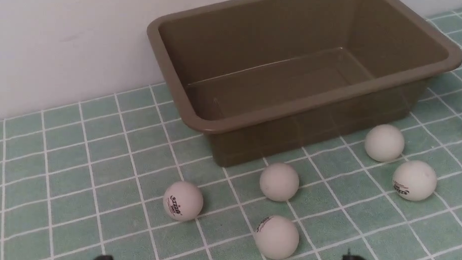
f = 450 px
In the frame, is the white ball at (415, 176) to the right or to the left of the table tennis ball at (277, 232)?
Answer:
right
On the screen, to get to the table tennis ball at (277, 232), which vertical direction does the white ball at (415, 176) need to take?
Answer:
down
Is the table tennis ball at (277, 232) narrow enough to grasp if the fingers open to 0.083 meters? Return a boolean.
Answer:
true
